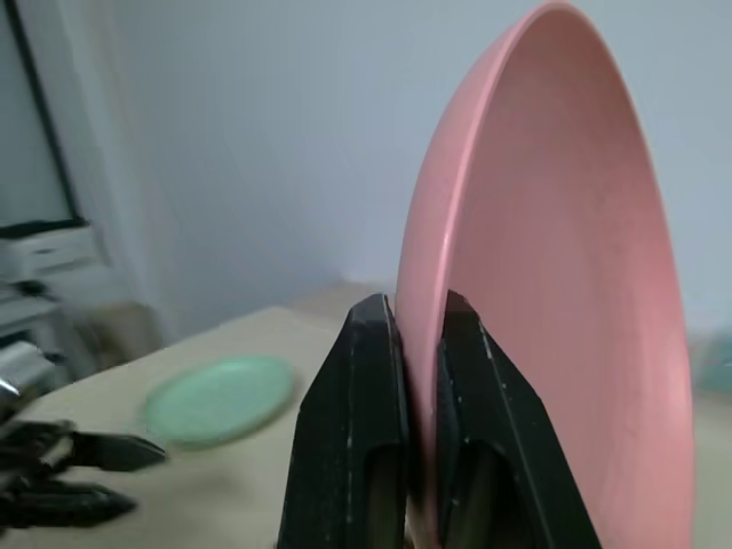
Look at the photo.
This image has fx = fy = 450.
closer one (pixel [677, 355], pixel [571, 172]): Pixel [571, 172]
point-to-point distance pixel [588, 208]–pixel [593, 464]: 0.100 m
pixel [588, 208] distance to camera: 0.177 m
depth of pixel [408, 248]: 0.079 m
farther target (pixel [429, 164], pixel [593, 464]): Pixel [593, 464]
pixel [681, 404] z distance from camera: 0.189 m
